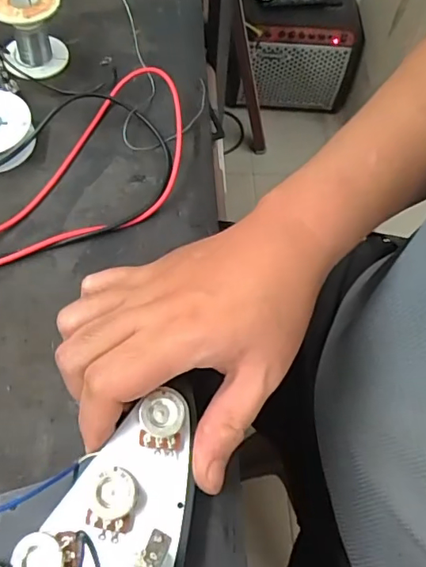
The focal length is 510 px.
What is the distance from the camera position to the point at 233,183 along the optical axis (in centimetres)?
134.7

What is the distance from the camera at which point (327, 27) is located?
4.207 feet

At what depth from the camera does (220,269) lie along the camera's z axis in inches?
10.87

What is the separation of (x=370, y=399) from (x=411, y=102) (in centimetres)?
20.5

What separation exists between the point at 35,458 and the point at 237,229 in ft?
0.56

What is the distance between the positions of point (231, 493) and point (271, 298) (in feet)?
0.36

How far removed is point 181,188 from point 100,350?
0.16 metres

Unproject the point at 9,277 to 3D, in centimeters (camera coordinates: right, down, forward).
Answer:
(-13.1, -0.4, 31.8)

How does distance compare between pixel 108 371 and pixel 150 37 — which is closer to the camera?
pixel 108 371

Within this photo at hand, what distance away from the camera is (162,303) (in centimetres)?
26.7

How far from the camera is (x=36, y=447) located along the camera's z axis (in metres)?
0.28

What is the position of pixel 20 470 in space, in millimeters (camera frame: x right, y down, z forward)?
(-104, 100, 272)

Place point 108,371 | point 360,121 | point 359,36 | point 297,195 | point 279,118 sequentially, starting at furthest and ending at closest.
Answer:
point 279,118 → point 359,36 → point 360,121 → point 297,195 → point 108,371

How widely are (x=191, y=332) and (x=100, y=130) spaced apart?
20.1 centimetres

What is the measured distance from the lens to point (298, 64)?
1.34 m

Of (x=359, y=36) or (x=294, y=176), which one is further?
(x=359, y=36)

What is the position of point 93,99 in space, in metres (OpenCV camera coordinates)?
(-0.091, -0.142, 0.373)

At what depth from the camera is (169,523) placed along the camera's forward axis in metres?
0.26

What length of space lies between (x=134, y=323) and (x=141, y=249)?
3.64 inches

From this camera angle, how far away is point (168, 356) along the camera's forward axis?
0.822 ft

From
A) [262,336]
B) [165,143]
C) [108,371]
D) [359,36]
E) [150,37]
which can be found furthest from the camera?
[359,36]

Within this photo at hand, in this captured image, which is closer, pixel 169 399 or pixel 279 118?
pixel 169 399

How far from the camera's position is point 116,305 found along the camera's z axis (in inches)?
10.71
